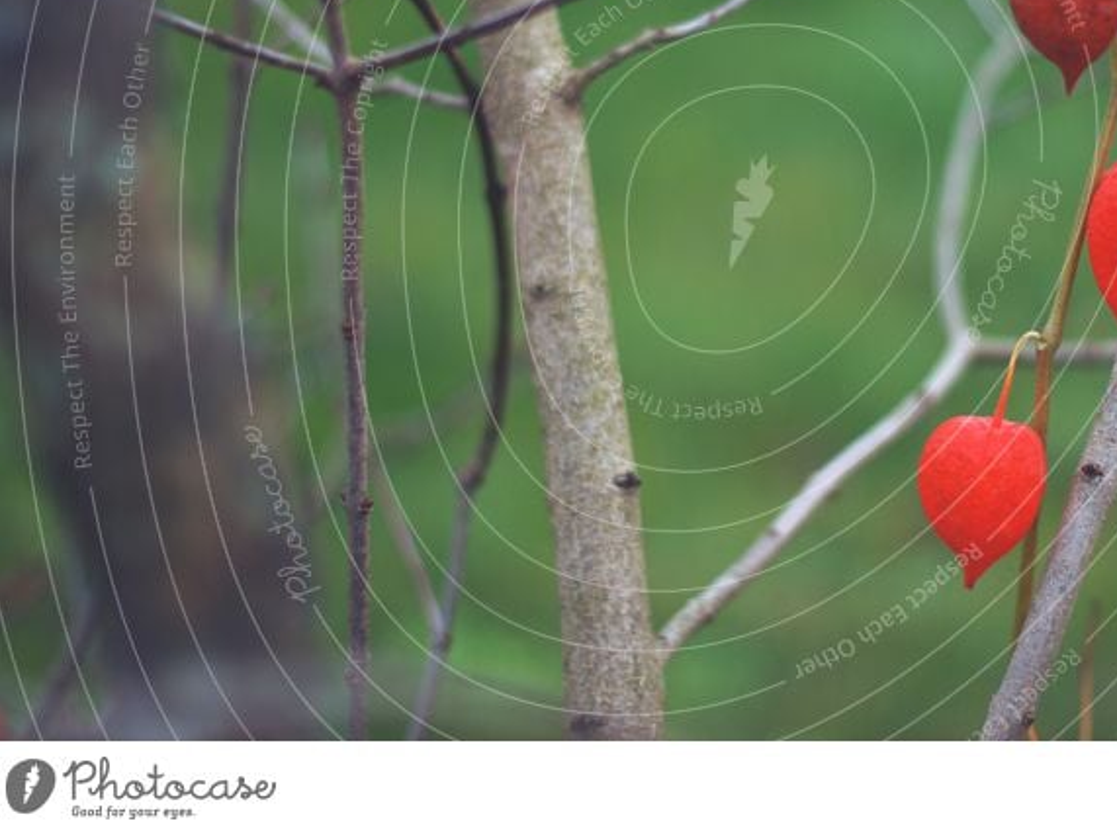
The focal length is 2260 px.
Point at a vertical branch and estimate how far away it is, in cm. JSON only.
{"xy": [355, 403], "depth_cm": 59.0}
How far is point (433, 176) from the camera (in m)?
0.876
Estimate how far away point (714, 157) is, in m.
0.827
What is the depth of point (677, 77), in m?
0.803
